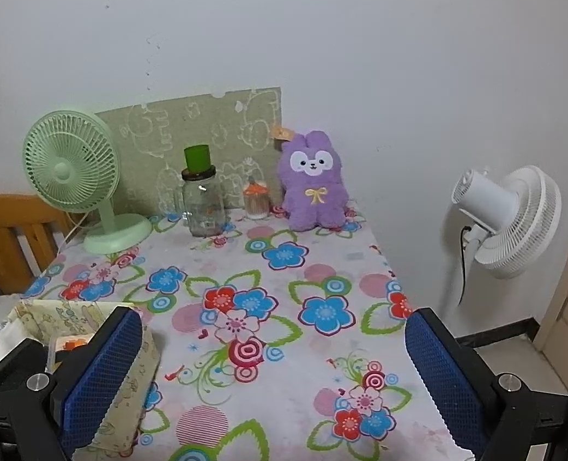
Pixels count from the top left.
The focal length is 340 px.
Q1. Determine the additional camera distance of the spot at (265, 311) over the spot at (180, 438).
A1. about 18.2 cm

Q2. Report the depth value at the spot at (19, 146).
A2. about 69.4 cm

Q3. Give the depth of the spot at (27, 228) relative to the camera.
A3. about 78.0 cm

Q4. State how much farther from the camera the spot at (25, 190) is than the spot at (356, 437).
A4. about 46.2 cm

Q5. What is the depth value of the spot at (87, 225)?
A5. about 79.4 cm

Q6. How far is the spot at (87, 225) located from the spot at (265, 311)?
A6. about 60.6 cm

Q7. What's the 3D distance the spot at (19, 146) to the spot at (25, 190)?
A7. about 13.4 cm

